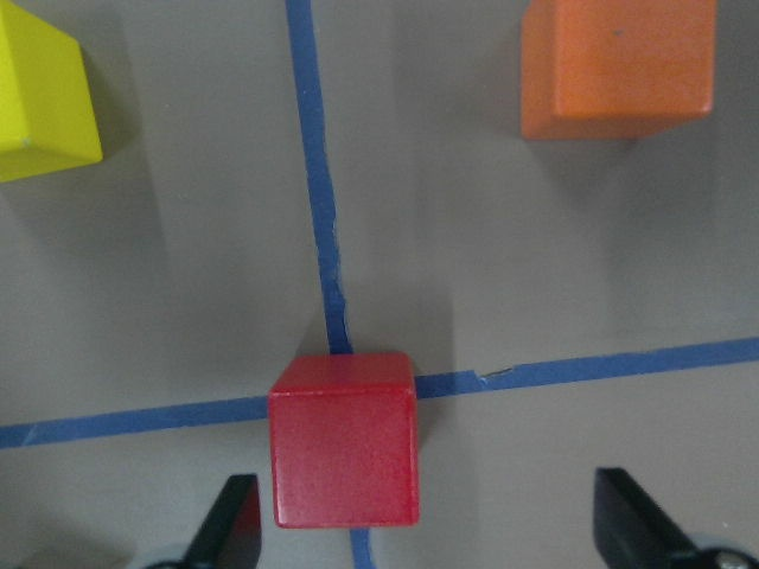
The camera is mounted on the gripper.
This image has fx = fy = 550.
- Which side of the red block near (340, 409) would I tap, left or right as seen in the image, to move it farther from the yellow cube near (49, 127)?
- left
- If the yellow cube near (49, 127) were pushed straight toward the red block near (340, 409), which way would it move from the camera's view, right or left?
- right
- In image coordinates where y increases downward, which object has the bigger y value: the yellow cube near (49, 127) or the red block near (340, 409)?
- the red block
